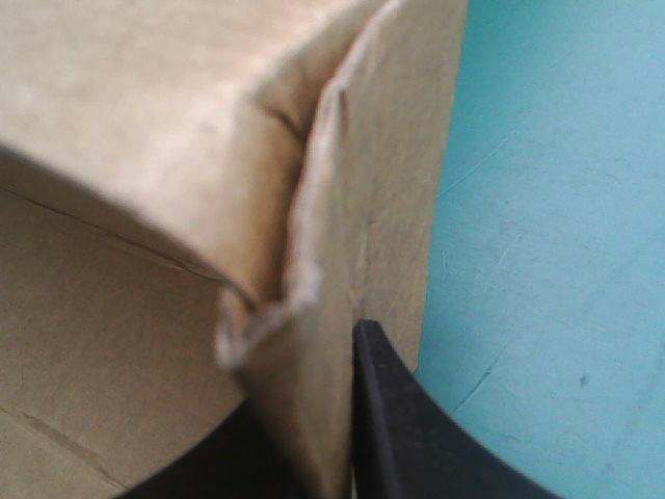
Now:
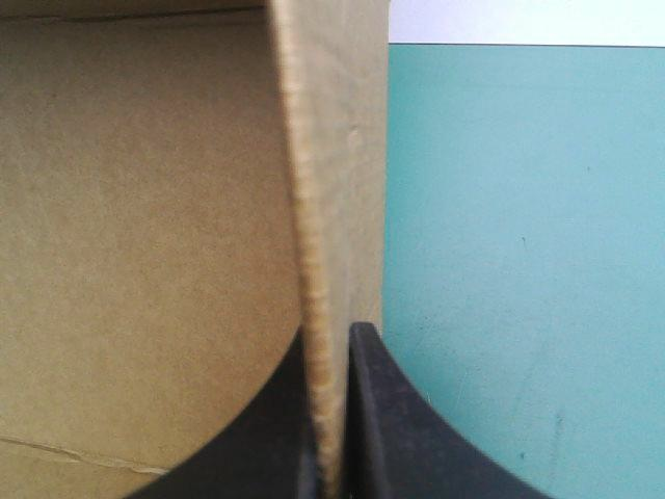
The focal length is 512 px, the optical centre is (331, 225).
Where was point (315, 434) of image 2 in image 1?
on the gripper
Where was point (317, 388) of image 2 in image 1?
moved
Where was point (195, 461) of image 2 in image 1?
on the gripper
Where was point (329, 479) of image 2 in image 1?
on the gripper
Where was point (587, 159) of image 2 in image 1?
out of view
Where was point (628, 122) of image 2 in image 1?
out of view
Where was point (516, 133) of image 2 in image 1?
out of view
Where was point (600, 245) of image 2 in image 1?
out of view
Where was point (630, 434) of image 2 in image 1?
out of view
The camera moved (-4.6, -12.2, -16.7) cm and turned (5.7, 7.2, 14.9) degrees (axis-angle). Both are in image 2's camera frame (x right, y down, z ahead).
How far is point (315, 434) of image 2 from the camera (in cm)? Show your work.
Same point in image 1: it moves with the camera, so can't triangulate
Estimated depth ≈ 7.8 cm
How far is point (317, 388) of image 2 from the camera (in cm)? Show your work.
Same point in image 1: it moved, so can't triangulate
Estimated depth ≈ 8.6 cm
